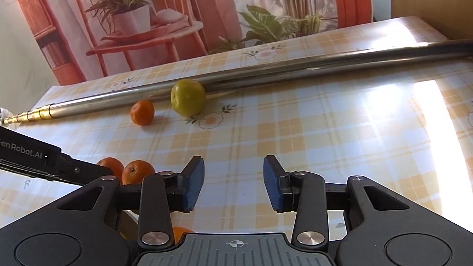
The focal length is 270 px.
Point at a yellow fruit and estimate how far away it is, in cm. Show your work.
Location: (188, 93)
Endpoints: (188, 79), (188, 116)
Size in pixels = 116 - 79 = 37 px
Actual size ~ 4.7 cm
Depth = focal length * actual size / size in pixels = 270 * 4.7 / 37 = 34.3 cm
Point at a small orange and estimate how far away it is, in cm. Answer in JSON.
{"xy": [142, 111], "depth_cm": 34.1}
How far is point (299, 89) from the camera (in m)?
0.33
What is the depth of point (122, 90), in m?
0.40
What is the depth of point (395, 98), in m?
0.27
